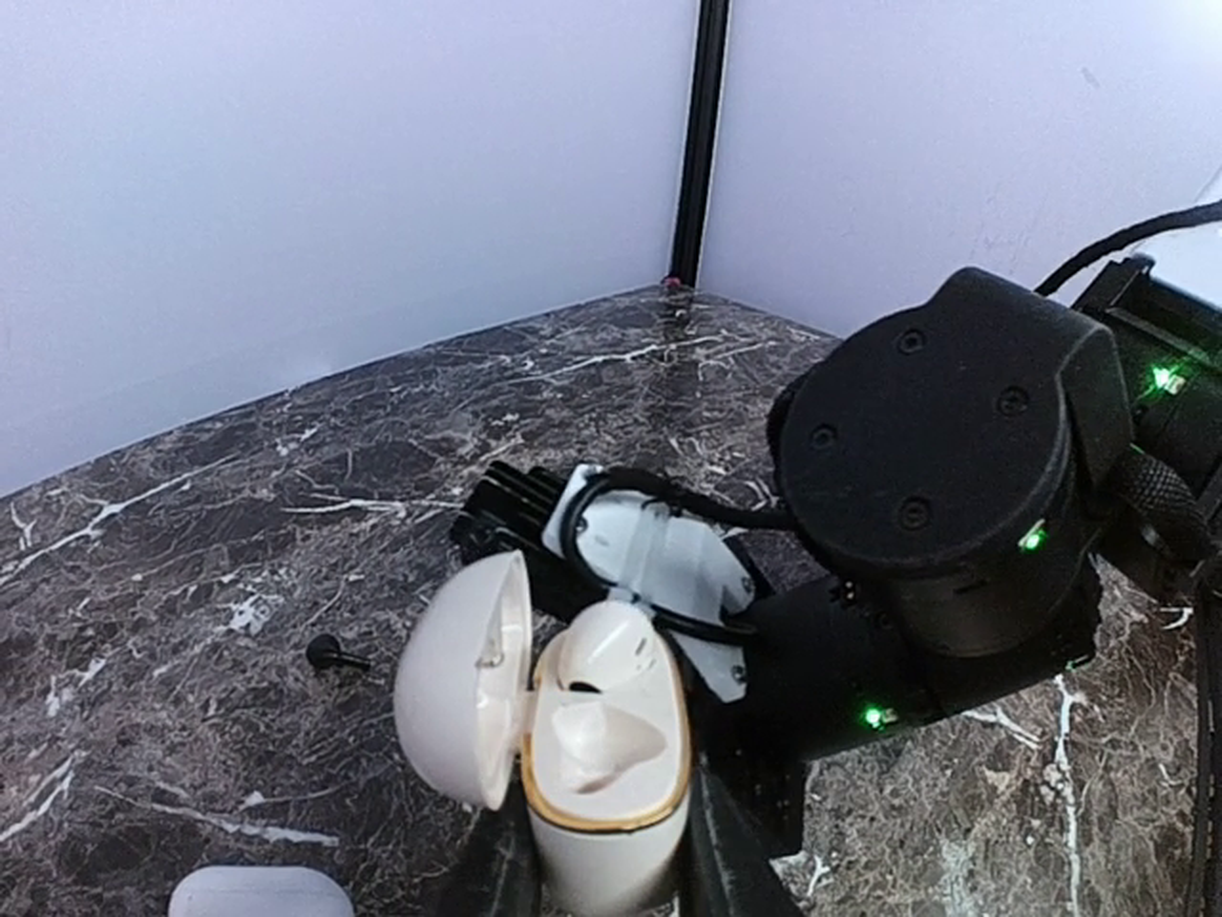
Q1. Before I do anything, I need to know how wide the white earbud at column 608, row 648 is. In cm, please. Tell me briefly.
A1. Close to 1.5 cm.

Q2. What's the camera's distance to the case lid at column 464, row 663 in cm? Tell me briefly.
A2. 7.7 cm, roughly.

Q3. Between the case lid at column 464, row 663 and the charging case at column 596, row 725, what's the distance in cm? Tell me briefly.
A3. About 2.4 cm.

